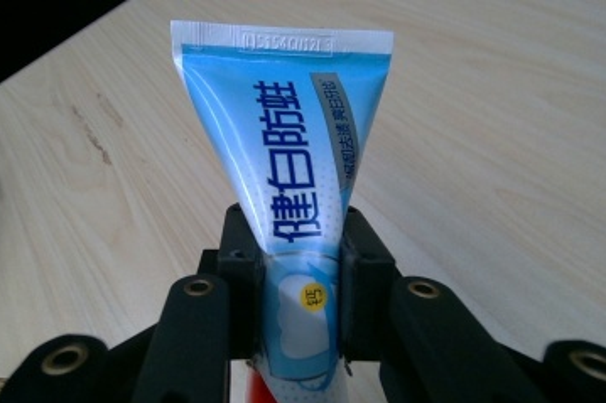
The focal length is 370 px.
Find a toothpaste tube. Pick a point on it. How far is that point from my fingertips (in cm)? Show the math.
Where the fingertips would meet: at (283, 223), depth ≈ 11.2 cm
Toothpaste tube: at (286, 83), depth ≈ 9.0 cm
Ahead = object depth - fingertip depth = 9.0 - 11.2 = -2.2 cm
Right of the fingertips ≈ -0.1 cm
Down from the fingertips ≈ -3.6 cm
Distance = √(ahead² + right² + down²) = √((-2.2)² + (-0.1)² + (-3.6)²) = 4.2 cm
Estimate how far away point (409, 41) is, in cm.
25.7
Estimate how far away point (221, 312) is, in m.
0.062
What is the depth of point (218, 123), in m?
0.088
